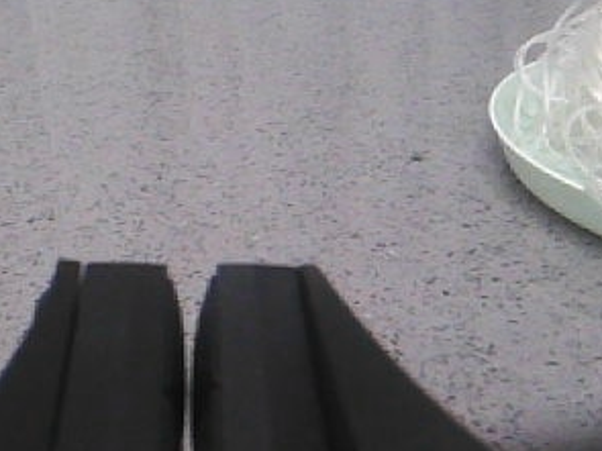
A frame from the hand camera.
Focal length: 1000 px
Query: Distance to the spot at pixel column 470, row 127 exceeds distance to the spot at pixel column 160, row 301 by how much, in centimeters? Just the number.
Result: 31.4
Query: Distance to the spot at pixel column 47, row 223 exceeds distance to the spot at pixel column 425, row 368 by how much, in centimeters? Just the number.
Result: 7.5
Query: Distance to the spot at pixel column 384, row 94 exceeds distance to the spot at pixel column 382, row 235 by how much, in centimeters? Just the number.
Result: 11.6
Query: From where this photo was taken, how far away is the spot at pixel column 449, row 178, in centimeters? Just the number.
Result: 37.5
